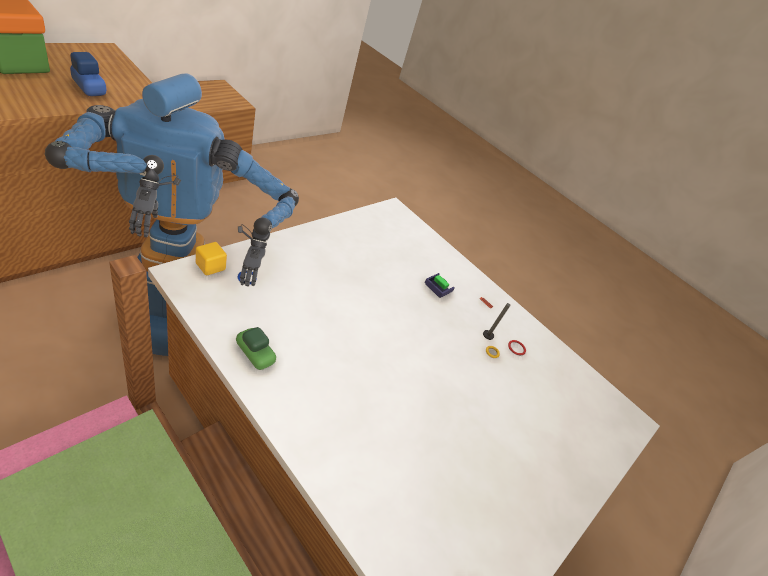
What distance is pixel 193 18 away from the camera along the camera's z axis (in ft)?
10.897

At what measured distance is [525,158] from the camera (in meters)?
5.634

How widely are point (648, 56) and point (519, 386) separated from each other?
3.903 metres

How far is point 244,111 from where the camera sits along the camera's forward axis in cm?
353.8

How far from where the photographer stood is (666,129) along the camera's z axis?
177.77 inches

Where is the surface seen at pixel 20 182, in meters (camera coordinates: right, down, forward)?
(-1.803, -0.523, 2.387)

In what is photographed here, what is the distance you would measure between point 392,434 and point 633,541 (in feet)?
5.825

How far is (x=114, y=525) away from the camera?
1.464 m

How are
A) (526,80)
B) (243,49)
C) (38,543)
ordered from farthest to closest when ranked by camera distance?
(526,80) > (243,49) > (38,543)

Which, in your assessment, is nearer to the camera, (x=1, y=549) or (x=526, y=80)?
(x=1, y=549)

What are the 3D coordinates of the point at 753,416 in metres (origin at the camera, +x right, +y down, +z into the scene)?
(2.797, 0.973, 3.643)

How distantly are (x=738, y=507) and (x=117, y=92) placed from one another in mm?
4069

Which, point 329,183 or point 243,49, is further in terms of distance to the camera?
point 329,183

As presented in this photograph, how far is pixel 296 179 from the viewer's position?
4186 millimetres

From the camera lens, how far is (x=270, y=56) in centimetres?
390.8

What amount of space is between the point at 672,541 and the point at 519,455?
155.0 centimetres

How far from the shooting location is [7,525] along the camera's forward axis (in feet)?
4.565

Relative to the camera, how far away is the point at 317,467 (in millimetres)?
1623

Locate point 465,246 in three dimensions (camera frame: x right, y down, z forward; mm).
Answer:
(708, -360, 4180)

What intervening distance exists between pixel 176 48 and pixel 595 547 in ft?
13.373

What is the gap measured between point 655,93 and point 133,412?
4945 mm

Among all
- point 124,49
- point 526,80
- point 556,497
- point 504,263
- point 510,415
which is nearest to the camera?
point 556,497

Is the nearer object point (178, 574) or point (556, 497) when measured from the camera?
point (178, 574)
